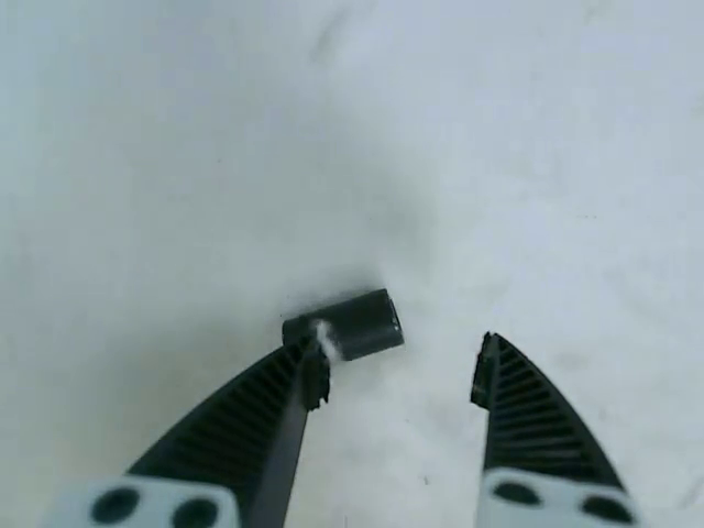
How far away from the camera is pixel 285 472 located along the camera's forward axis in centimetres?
10.3

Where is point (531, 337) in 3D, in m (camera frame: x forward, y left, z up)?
(0.171, -0.059, -0.025)

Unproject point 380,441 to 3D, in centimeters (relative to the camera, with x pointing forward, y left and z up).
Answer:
(17.3, -0.7, -6.2)

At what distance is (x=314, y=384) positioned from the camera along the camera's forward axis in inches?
4.84

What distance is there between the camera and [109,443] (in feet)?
0.57

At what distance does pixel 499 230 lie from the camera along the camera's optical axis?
0.17m

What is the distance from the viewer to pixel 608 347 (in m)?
0.17

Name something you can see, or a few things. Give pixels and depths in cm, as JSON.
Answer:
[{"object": "short black sleeve", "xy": [347, 321], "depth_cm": 16.1}]

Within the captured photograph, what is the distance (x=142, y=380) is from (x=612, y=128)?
0.18m

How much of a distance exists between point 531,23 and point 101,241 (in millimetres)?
158

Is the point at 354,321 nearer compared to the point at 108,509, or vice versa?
the point at 108,509

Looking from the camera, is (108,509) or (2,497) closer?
(108,509)

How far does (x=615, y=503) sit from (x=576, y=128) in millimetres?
125

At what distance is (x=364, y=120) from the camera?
0.536 feet

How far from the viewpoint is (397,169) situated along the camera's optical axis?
0.17 metres

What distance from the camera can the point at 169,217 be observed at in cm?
16.7

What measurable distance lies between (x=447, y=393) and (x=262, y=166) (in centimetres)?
10.0
